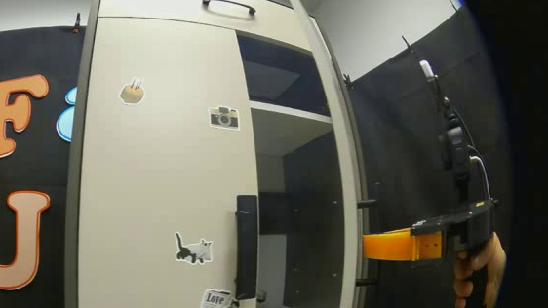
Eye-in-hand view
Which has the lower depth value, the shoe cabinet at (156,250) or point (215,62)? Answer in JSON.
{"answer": "shoe cabinet at (156,250)"}
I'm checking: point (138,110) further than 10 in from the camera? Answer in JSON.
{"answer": true}
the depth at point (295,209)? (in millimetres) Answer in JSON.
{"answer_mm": 787}
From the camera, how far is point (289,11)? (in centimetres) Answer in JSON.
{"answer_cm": 72}
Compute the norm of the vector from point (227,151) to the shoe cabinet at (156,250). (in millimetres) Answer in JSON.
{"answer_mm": 192}
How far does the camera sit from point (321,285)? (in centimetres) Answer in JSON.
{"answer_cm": 68}
